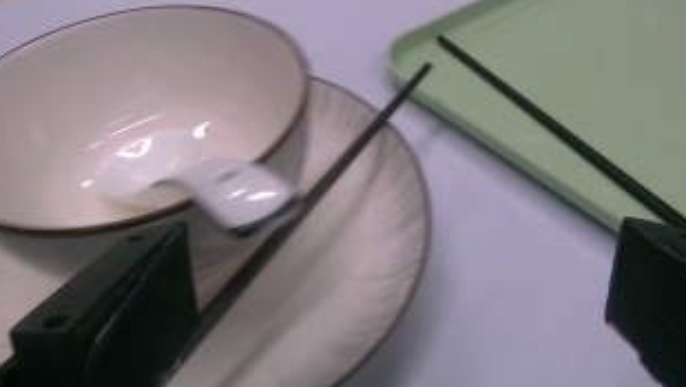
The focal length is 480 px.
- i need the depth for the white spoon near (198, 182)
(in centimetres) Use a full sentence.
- Seen from the camera, the white spoon near (198, 182) lies at a depth of 11.6 cm.
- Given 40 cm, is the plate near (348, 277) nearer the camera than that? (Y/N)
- Y
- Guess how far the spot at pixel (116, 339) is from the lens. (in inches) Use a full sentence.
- The camera sees the spot at pixel (116, 339) at a depth of 2.6 in.
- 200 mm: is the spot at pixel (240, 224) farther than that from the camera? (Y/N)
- N
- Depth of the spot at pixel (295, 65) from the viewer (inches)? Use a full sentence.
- The camera is separated from the spot at pixel (295, 65) by 6.6 in.
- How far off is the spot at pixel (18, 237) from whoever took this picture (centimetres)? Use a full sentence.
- The camera sees the spot at pixel (18, 237) at a depth of 12.1 cm.
